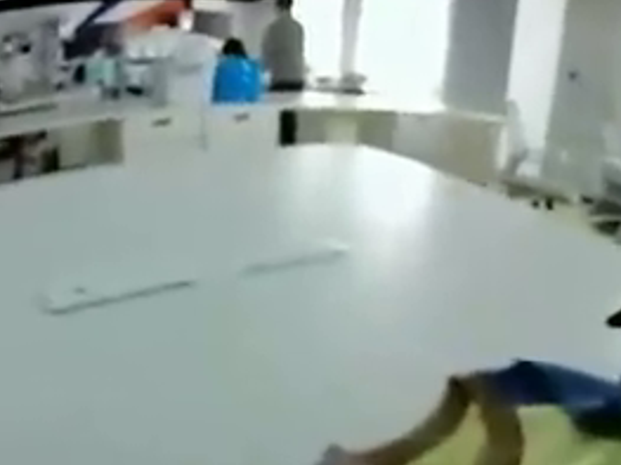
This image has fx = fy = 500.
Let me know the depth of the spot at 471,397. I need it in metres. It's about 0.280 m away.
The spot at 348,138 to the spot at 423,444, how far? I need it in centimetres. About 318.9 cm.
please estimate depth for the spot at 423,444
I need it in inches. Maybe 9.5 in.
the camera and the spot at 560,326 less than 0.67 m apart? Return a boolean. true
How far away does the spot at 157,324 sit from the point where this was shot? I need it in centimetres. About 35.4 cm.
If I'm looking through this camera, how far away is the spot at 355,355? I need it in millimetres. It's about 326 mm away.
